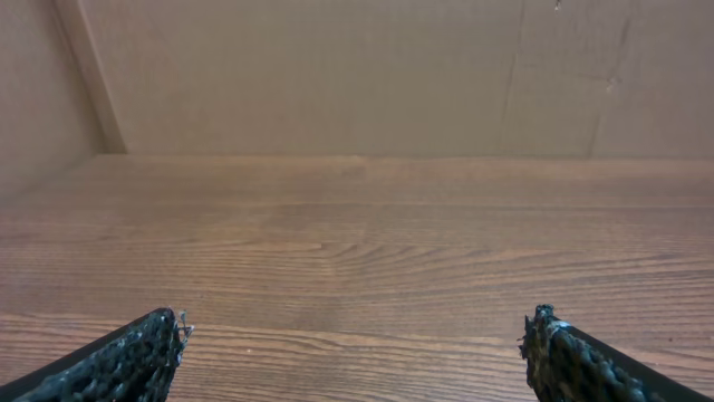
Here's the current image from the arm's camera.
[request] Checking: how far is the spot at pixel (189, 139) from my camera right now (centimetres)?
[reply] 65.1 centimetres from the camera.
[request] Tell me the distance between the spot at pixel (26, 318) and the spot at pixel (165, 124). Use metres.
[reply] Roughly 0.400 metres.
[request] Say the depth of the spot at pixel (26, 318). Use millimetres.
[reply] Its depth is about 329 millimetres.
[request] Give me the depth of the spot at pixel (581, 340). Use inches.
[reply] It's roughly 3.0 inches from the lens.
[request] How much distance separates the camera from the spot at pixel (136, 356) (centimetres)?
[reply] The spot at pixel (136, 356) sits about 7.8 centimetres away.
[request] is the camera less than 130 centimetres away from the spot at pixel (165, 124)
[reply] Yes
